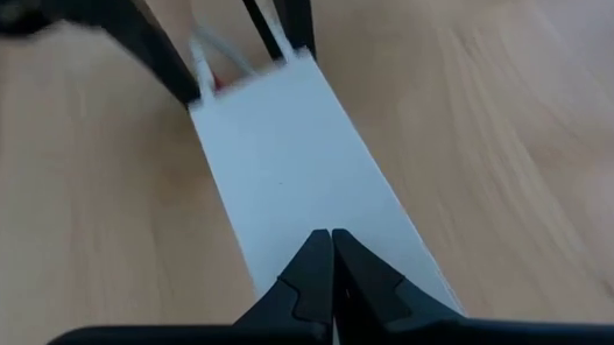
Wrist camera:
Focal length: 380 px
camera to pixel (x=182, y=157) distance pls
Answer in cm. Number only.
22.4
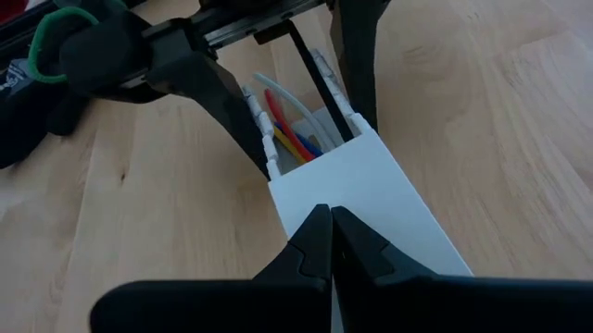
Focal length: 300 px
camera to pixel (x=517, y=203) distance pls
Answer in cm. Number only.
15.1
